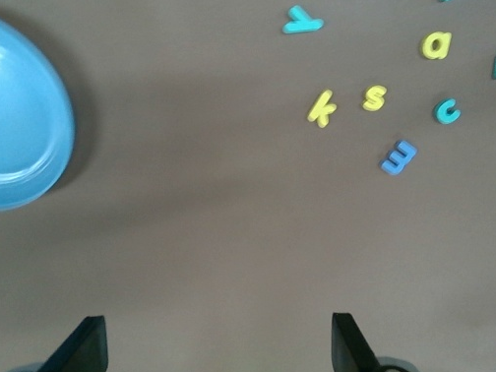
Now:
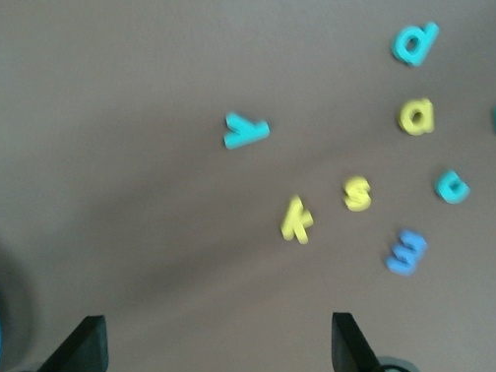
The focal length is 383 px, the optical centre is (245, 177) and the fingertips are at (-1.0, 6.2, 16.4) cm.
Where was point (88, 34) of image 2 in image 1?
out of view
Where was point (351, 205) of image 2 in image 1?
[367, 105]
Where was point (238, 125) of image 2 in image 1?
[298, 16]
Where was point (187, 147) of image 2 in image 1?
[253, 24]
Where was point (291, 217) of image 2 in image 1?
[319, 103]
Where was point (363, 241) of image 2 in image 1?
[368, 138]
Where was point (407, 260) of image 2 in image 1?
[397, 162]
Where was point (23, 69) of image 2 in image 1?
out of view
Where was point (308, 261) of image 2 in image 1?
[321, 143]
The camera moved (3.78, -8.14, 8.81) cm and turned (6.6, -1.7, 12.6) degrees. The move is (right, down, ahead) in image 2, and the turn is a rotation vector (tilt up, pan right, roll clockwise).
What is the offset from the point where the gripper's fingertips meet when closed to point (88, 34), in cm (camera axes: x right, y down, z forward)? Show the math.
Same point in image 1: out of view, so can't triangulate
Estimated depth ≈ 26.6 cm
Right of the camera = (x - centre x) × depth / focal length = (88 - 245) × 26.6 / 383 = -10.9 cm
Down from the camera = (y - centre y) × depth / focal length = (34 - 177) × 26.6 / 383 = -9.9 cm
Offset = (right, down, depth) - fingertips = (-10.9, -9.9, 26.6) - (-1.0, 6.2, 16.4) = (-9.9, -16.1, 10.2) cm
Between the fingers? no
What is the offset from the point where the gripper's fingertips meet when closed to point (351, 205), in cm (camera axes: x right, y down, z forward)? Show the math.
Same point in image 1: (367, 105)
Lens distortion: small
Without the rotation = (367, 105) rotated by (-6.6, 1.7, -12.6) degrees = (363, 123)
Disparity in y = 123 - 205 = -82 px
Pixels from centre = 123 - 177 = -54 px
Depth = (focal length × move down - pixels from centre × move ahead) / disparity = (383 × (-8.14) - (-54) × 8.81) / (-82) = (-3117.62 - (-475.74)) / (-82) = -2641.88 / (-82) = 32.2 cm
Right of the camera = (x - centre x) × depth / focal length = (351 - 245) × 32.2 / 383 = 8.9 cm
Down from the camera = (y - centre y) × depth / focal length = (205 - 177) × 32.2 / 383 = 2.4 cm
Offset = (right, down, depth) - fingertips = (8.9, 2.4, 32.2) - (-1.0, 6.2, 16.4) = (9.9, -3.8, 15.8) cm
Between the fingers? no
